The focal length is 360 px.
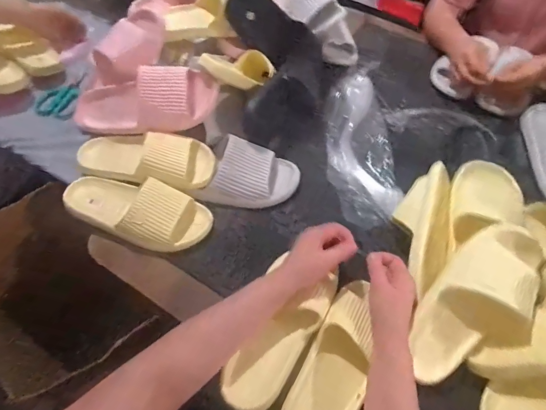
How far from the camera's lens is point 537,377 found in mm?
461

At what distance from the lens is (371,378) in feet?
1.52

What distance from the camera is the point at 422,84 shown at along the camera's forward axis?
34.98 inches

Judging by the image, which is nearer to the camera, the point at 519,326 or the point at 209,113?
the point at 519,326

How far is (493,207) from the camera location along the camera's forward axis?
0.58 m

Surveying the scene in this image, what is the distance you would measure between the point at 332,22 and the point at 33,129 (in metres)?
0.67

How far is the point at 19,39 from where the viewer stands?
2.668ft

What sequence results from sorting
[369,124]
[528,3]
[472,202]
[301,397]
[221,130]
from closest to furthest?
[301,397] → [472,202] → [221,130] → [369,124] → [528,3]

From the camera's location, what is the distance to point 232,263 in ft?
1.97

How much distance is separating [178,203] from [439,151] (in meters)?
0.56

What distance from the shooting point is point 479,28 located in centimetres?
100.3

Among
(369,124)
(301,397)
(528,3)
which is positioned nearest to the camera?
(301,397)

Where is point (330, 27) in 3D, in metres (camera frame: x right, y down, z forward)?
(0.131, -0.405, 0.817)

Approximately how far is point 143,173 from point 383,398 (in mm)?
476

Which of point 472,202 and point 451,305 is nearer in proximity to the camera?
point 451,305

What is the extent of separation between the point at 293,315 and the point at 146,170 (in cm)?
32.6

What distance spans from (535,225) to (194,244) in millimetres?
548

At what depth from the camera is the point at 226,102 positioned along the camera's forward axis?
2.183 feet

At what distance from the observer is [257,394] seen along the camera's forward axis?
18.15 inches

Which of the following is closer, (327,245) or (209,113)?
(327,245)

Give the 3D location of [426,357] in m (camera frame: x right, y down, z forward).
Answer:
(0.209, 0.207, 0.487)

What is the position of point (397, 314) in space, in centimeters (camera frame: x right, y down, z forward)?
(16.9, 14.9, 48.4)

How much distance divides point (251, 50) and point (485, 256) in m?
0.56
